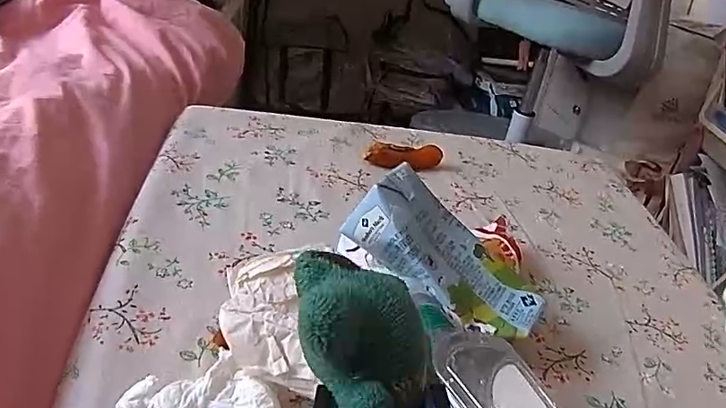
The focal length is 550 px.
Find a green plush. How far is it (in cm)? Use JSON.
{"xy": [359, 325], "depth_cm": 11.2}
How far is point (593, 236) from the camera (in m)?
0.487
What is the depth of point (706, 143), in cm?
101.2
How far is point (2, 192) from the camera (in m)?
0.295
